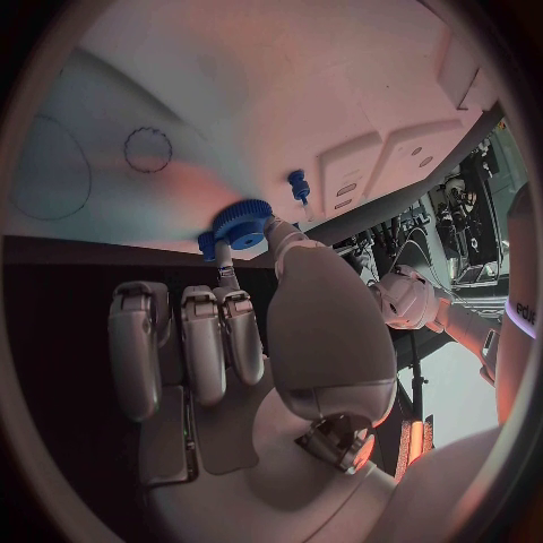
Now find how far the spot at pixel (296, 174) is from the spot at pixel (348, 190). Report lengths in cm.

8 centimeters.

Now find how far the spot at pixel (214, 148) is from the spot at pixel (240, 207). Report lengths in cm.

5 centimeters.

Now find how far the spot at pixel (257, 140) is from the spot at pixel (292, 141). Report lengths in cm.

2 centimeters.

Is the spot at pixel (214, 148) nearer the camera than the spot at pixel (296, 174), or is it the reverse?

The spot at pixel (214, 148).

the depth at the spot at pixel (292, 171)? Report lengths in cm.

11 centimeters.

